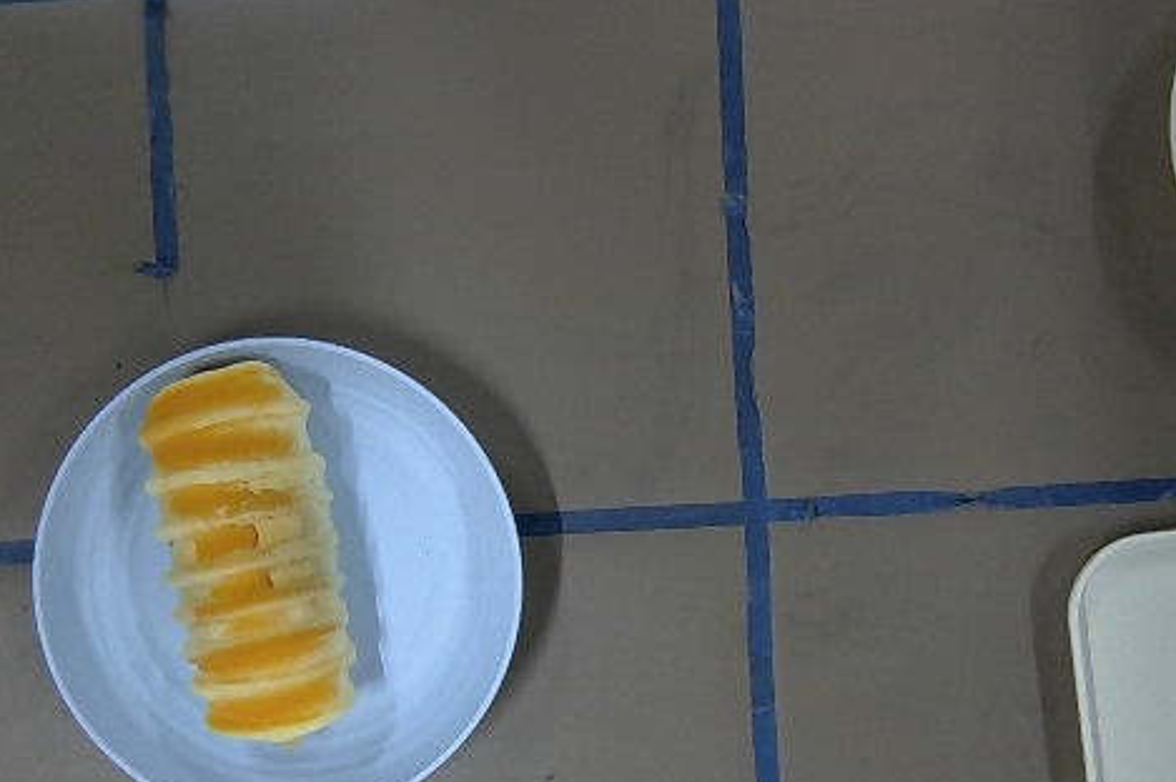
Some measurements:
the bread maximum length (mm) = 150
